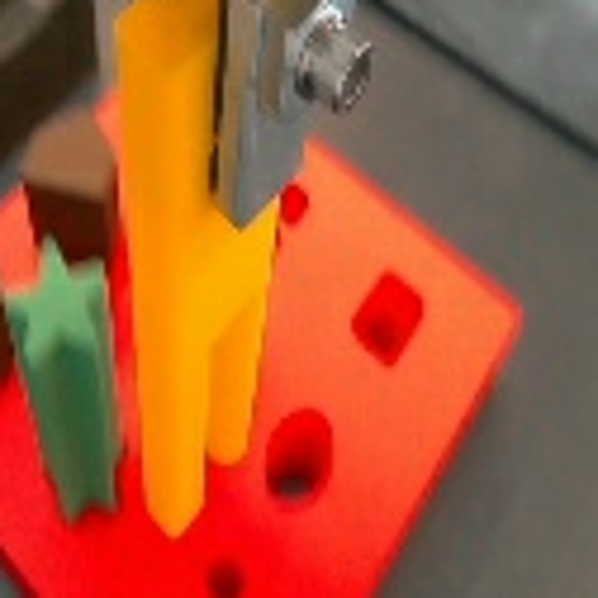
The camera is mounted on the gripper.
Using depth, how far is the spot at pixel column 348, row 268 from the spot at pixel column 524, row 230?
[1] 146 mm
[2] 73 mm
Answer: [1] 146 mm
Where along the depth axis is the spot at pixel column 21, row 595, counting from the camera?
[1] 186 mm
[2] 334 mm
Answer: [2] 334 mm
How far is the spot at pixel column 87, row 244 from me, looking through this camera?
[1] 2306 mm
[2] 645 mm
[3] 1219 mm
[4] 341 mm
Answer: [4] 341 mm
What is the distance between the camera and the spot at pixel column 524, row 230?
[1] 315 mm
[2] 480 mm
Answer: [2] 480 mm
How much distance separates the camera from the spot at pixel column 339, row 410?
[1] 350 mm
[2] 188 mm
Answer: [1] 350 mm
Need depth of the spot at pixel column 348, row 268 from the camera.
[1] 1556 mm
[2] 775 mm
[3] 386 mm
Answer: [3] 386 mm
Please report the distance between the lens and the spot at pixel column 329, row 586.
[1] 2081 mm
[2] 1109 mm
[3] 315 mm
[4] 591 mm
Answer: [3] 315 mm
The spot at pixel column 149, row 40 — depth?
[1] 42 mm
[2] 119 mm
[3] 25 mm
[4] 71 mm
Answer: [2] 119 mm
